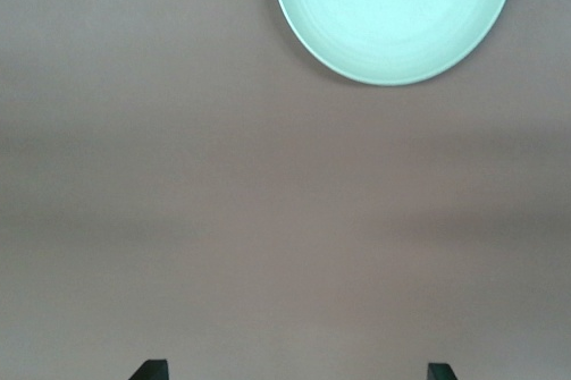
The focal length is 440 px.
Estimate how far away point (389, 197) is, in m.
0.507
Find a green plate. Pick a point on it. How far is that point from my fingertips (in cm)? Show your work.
Where the fingertips would meet: pixel (302, 372), depth: about 16.4 cm
Green plate: pixel (389, 11), depth: about 43.1 cm
Forward = object depth - fingertip depth = 43.1 - 16.4 = 26.7 cm
Right of the fingertips: about 6.9 cm
Down from the fingertips: about -25.8 cm
Total distance = sqrt(forward^2 + right^2 + down^2) = sqrt(26.7^2 + 6.9^2 + (-25.8)^2) = 37.8 cm
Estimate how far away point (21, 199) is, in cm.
51.8
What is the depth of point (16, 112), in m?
0.480
